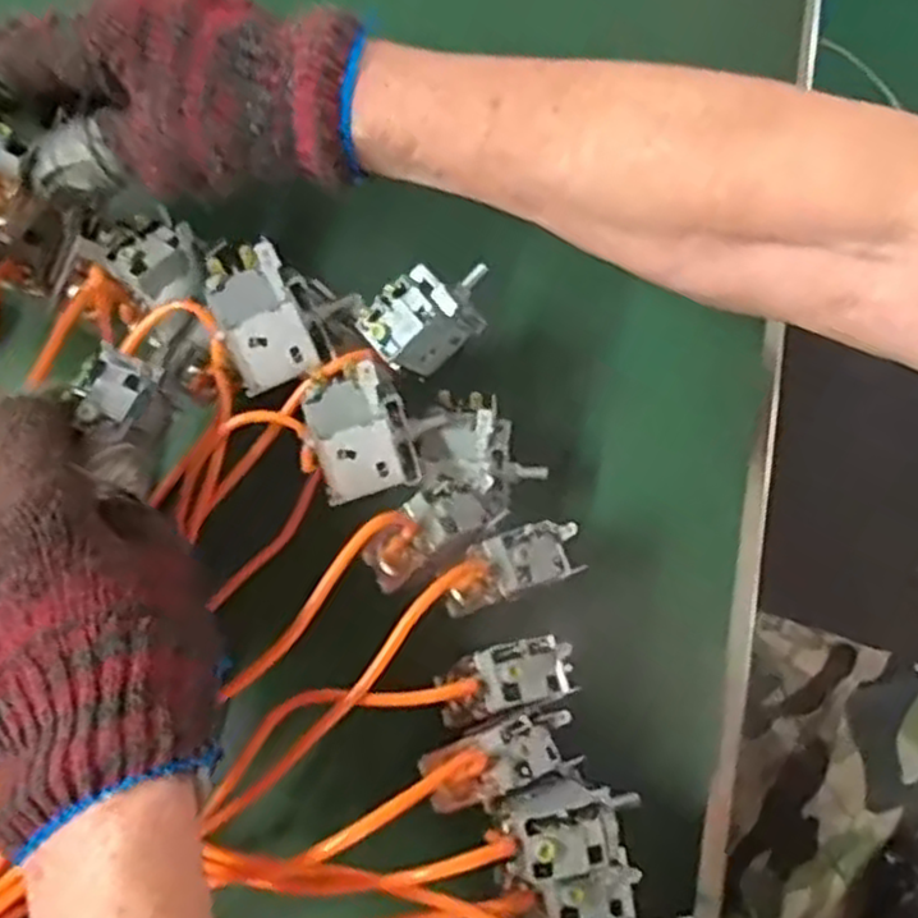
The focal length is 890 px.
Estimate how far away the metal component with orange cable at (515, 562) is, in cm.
35.4
